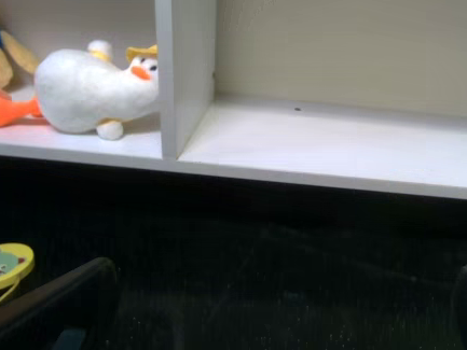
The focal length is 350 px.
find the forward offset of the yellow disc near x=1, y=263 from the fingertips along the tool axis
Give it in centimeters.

13.2 centimetres.

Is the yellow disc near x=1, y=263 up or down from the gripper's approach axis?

Down.

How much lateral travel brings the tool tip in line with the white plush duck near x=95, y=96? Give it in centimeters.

16.6 centimetres left.

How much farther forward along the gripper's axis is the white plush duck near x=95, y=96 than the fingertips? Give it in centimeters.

21.5 centimetres.

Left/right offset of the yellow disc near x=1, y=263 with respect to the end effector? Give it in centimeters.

22.9 centimetres left.

